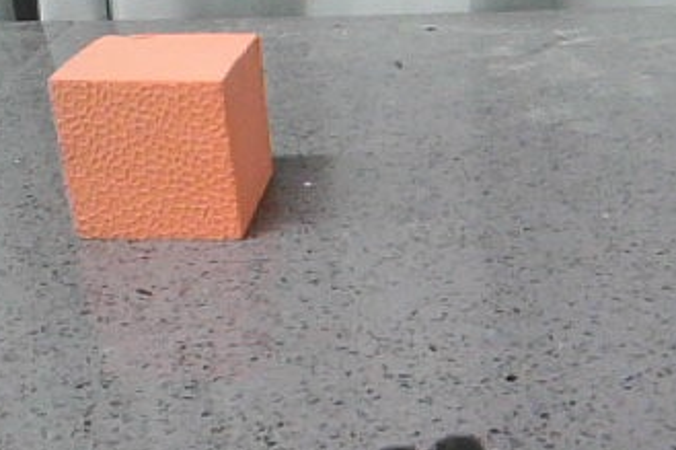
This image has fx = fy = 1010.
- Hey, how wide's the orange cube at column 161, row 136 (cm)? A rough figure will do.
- roughly 8 cm
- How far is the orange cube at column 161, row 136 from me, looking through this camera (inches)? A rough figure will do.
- Close to 14 in.
